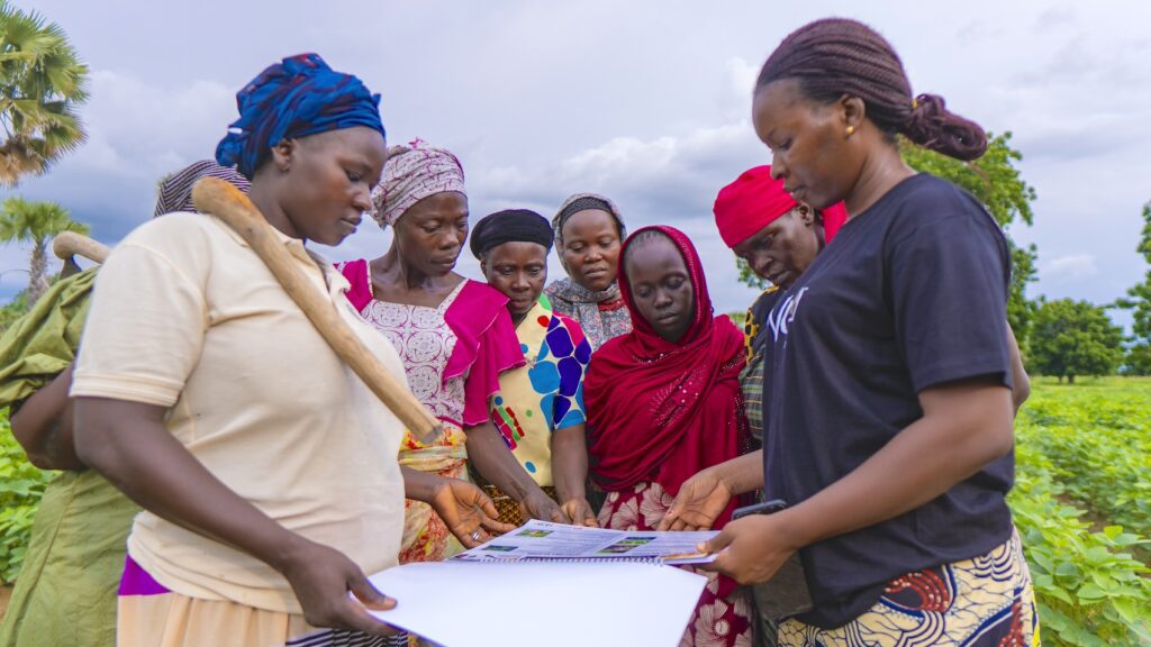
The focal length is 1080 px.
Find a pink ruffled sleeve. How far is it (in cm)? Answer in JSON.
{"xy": [481, 347], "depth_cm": 253.8}
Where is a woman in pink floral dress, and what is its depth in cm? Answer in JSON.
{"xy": [441, 337], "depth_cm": 245.0}
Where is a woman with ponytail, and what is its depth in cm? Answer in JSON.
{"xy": [885, 368], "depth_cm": 157.8}
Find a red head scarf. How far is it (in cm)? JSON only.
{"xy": [667, 393], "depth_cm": 247.9}
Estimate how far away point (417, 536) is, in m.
2.293
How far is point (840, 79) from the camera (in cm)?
164.0
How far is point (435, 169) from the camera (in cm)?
247.9
